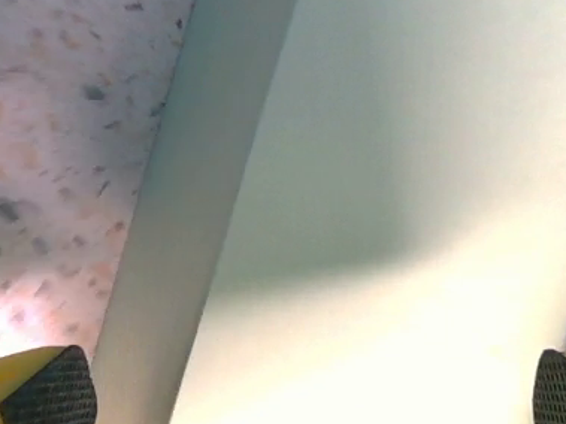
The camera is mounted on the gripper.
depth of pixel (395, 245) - 10.2 cm
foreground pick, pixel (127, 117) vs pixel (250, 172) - Pixel (250, 172)
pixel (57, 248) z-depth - 11.4 cm
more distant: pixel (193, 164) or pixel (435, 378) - Pixel (435, 378)
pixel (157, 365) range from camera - 9.9 cm
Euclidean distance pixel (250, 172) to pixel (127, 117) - 4.1 cm
